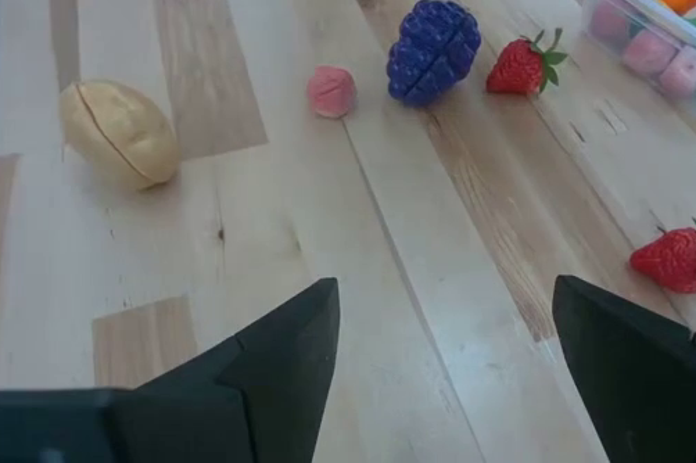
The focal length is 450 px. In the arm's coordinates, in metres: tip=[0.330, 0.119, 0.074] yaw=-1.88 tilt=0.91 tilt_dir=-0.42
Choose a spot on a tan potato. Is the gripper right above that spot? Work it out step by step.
Tan potato: pixel (118, 132)
Where the gripper would land: (399, 375)
Error right in the image ≈ -0.129 m
Error up in the image ≈ 0.092 m
Image right, in the arm's axes = (cos(yaw), sin(yaw)) = (cos(-1.88), sin(-1.88)) = (-0.304, -0.953)
Image up, in the arm's axes = (-sin(yaw), cos(yaw)) = (0.953, -0.304)
Move = error right × image right + error up × image up = -0.129 × (-0.304, -0.953) + 0.092 × (0.953, -0.304) = (0.127, 0.095) m
Target = tip + move = (0.330, 0.119) + (0.127, 0.095) = (0.457, 0.214) m
Distance to move = √(0.127² + 0.095²) = 0.159 m
Lined up (within 0.02 m)? 0.159 ≥ 0.02, so no
